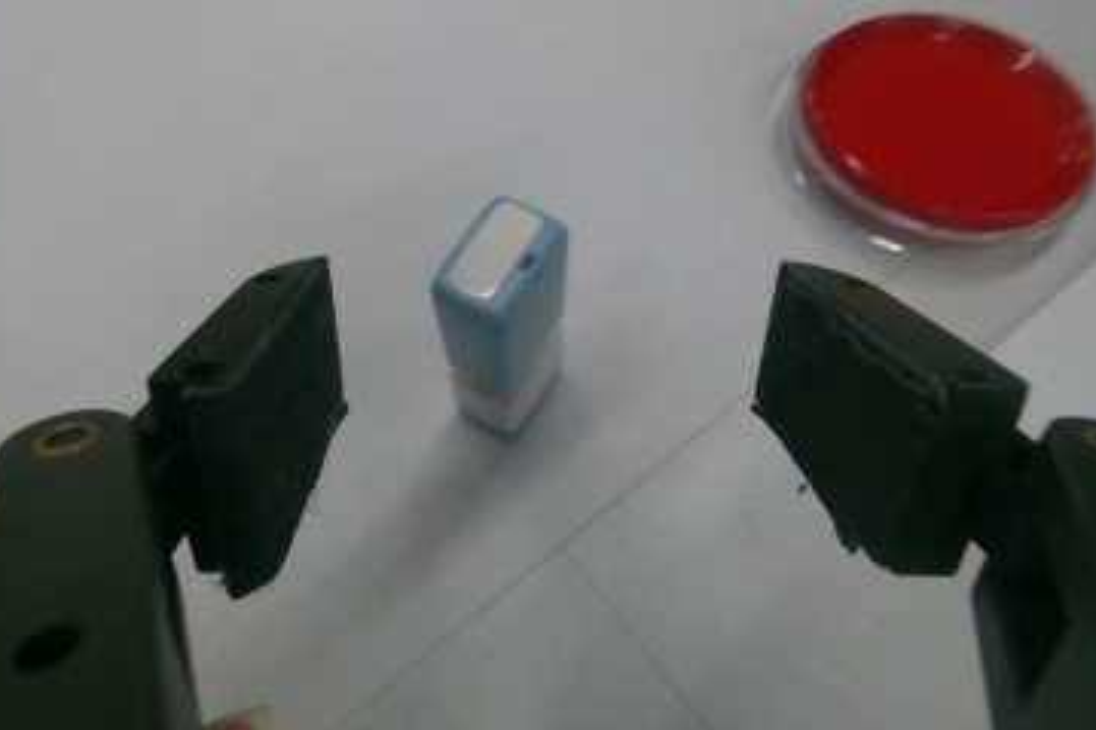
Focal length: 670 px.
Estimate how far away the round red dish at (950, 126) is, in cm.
16.6
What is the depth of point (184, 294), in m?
0.168
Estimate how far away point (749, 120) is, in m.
0.195
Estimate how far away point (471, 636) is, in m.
0.135
